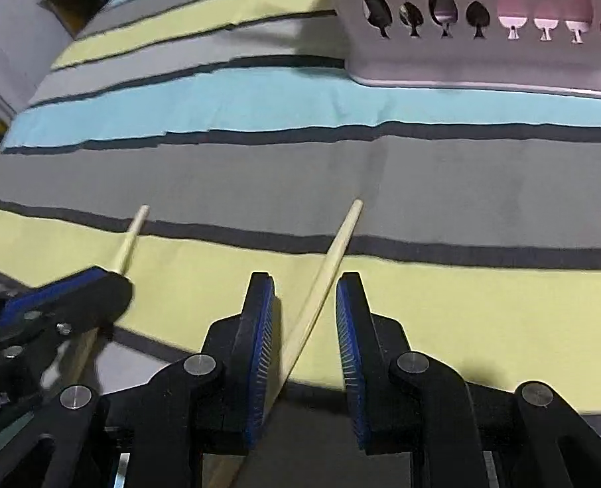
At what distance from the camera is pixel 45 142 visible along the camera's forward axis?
0.261 metres

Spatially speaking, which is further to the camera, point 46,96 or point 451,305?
point 46,96

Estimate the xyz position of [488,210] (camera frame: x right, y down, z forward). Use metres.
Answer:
(0.062, -0.009, 0.124)

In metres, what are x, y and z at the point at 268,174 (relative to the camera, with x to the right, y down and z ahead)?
(-0.013, -0.028, 0.164)

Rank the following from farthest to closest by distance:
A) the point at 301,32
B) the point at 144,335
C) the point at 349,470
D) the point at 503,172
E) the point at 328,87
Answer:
the point at 301,32 → the point at 328,87 → the point at 144,335 → the point at 503,172 → the point at 349,470

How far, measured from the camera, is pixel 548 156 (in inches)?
4.83

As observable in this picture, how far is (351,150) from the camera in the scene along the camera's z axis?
15.5cm

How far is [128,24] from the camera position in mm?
314

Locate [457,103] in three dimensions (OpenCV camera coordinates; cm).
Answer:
(6.3, -5.4, 14.7)

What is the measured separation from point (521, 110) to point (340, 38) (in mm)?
103

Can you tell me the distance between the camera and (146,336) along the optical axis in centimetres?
14.8

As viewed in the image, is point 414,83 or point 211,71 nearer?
point 414,83

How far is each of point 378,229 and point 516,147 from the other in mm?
59

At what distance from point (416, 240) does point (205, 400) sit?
84 millimetres

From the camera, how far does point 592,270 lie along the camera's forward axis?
102 millimetres

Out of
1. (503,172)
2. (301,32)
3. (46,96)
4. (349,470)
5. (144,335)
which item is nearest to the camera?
(349,470)

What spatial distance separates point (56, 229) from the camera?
0.204 meters

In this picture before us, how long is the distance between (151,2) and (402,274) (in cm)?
35.5

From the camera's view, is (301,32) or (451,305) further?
(301,32)

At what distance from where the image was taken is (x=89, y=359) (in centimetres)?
15.2

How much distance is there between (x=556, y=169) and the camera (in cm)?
11.9

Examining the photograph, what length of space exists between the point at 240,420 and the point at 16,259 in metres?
0.214

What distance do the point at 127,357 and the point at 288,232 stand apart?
81mm
